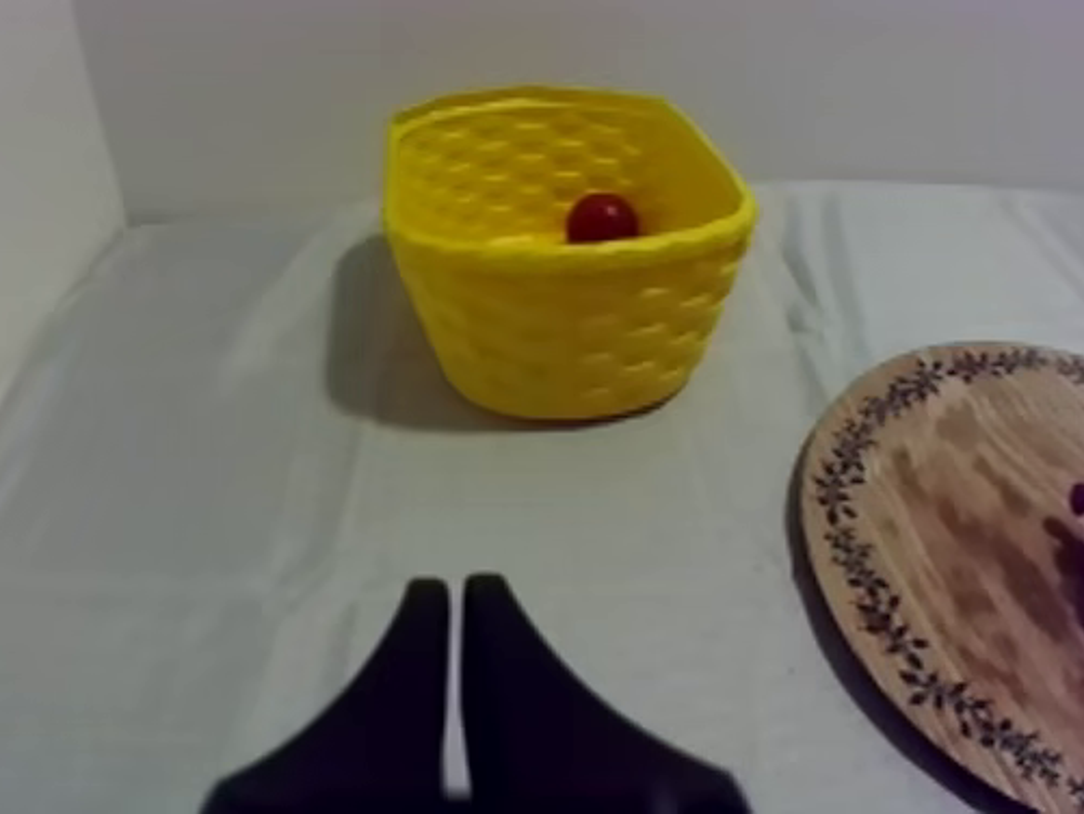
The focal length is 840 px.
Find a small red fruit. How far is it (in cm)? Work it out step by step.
Pixel: (604, 215)
Opposite edges: (567, 217), (637, 217)
Span in pixels = 637 − 567 = 70 px
Actual span ≈ 4.7 cm
Depth = focal length × actual span ÷ span in pixels = 840 × 4.7 ÷ 70 = 56.4 cm
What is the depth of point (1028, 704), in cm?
26.2
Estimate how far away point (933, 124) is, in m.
0.603
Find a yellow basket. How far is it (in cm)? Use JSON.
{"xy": [567, 325], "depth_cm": 39.2}
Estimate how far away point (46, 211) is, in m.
0.590
